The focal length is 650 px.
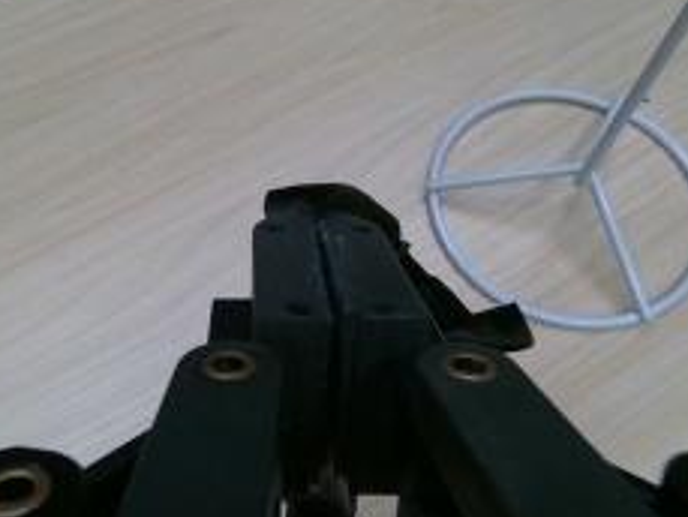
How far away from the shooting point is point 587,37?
1.295 feet

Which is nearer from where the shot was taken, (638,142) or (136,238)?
(136,238)

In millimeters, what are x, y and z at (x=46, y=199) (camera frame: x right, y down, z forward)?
(-157, -31, 326)

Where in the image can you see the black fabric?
[476,323]

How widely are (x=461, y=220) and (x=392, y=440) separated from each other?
25.5 cm

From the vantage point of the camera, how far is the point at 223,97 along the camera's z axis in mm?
362

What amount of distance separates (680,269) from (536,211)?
71mm

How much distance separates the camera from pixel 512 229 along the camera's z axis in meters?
0.334

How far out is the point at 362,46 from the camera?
38.3 centimetres

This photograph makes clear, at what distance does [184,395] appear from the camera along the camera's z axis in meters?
0.069

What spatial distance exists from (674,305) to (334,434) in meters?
0.276

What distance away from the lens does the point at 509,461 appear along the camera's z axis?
0.063 metres

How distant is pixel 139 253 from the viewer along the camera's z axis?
317 mm

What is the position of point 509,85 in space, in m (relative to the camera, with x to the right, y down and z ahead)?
(0.090, -0.096, 0.375)

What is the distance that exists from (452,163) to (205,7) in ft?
0.586

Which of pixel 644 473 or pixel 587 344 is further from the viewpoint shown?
pixel 587 344

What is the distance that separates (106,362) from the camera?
292 millimetres

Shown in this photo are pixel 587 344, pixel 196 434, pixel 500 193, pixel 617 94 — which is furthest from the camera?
pixel 617 94
